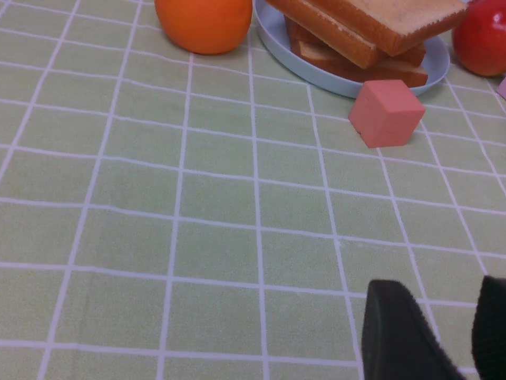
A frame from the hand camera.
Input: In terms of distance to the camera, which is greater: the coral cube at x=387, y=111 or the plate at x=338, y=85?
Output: the plate
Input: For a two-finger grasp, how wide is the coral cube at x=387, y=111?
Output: around 1.9 inches
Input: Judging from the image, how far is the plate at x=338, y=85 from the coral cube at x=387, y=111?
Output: around 2.6 inches
